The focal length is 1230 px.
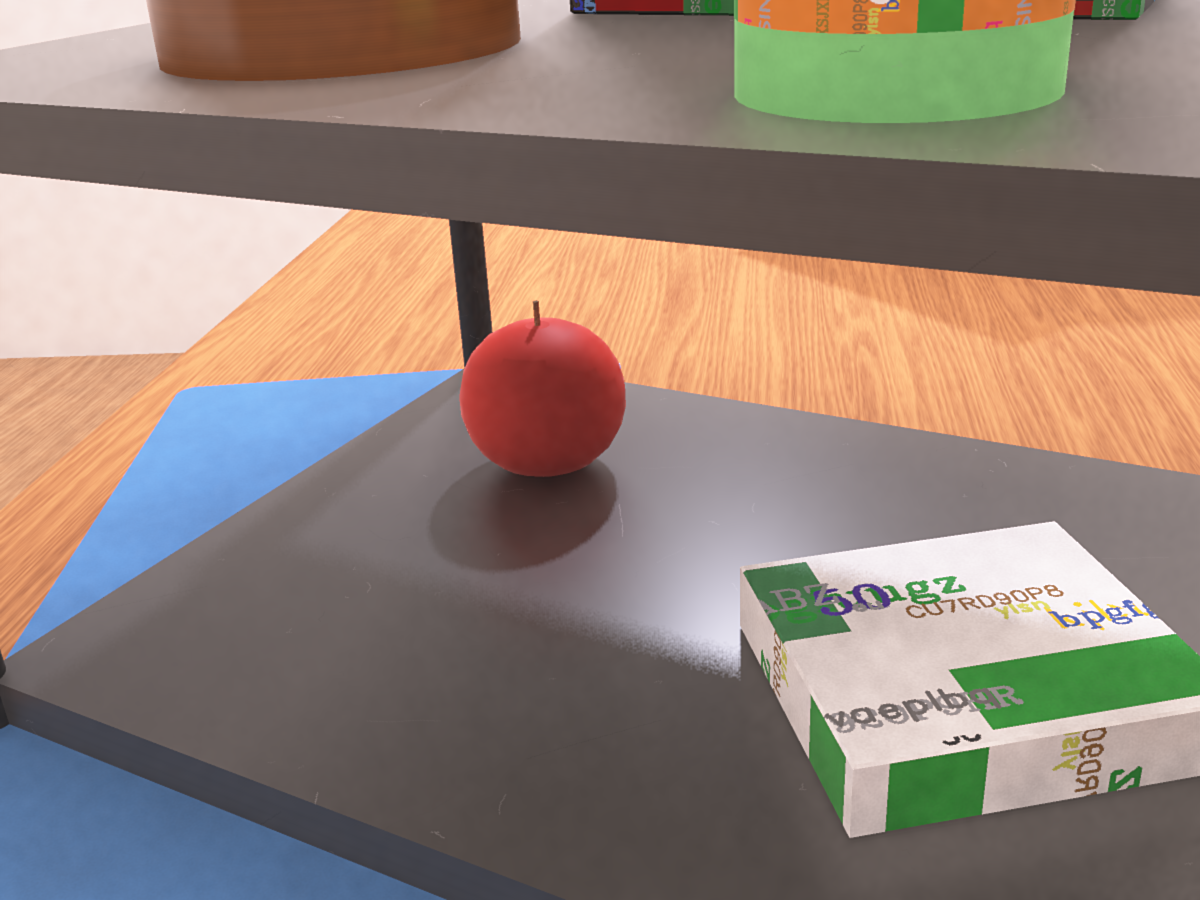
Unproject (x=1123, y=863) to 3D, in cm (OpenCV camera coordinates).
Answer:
(13.2, 10.4, 31.0)

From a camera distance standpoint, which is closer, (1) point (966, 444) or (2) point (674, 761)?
(2) point (674, 761)

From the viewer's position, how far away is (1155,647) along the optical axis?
1.147 ft

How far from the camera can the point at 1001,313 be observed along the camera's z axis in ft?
2.366

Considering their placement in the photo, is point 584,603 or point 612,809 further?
point 584,603

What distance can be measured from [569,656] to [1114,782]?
0.165 meters

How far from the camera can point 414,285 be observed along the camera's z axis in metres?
0.824

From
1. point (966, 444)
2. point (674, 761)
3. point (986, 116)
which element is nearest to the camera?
point (986, 116)

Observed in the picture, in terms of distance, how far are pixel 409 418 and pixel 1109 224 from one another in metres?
0.431

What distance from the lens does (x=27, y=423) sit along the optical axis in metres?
2.523

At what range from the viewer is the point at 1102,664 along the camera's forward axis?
0.344 m

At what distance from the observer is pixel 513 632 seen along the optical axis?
41.5cm

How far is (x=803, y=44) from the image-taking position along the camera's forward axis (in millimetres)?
218

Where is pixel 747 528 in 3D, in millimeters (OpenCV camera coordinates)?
(56, 30, 470)

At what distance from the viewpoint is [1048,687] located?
336 millimetres

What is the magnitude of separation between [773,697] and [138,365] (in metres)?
2.665

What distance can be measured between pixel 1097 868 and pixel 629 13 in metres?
0.273

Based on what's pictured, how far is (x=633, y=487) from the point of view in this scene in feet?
1.657

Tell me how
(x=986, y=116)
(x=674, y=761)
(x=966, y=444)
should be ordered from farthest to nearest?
(x=966, y=444)
(x=674, y=761)
(x=986, y=116)

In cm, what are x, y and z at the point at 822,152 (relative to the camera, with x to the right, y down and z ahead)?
(3.6, -4.8, 19.9)

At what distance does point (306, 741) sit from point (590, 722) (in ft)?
0.280

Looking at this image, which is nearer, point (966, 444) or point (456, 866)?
point (456, 866)

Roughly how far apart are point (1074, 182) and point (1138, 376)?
0.493 meters
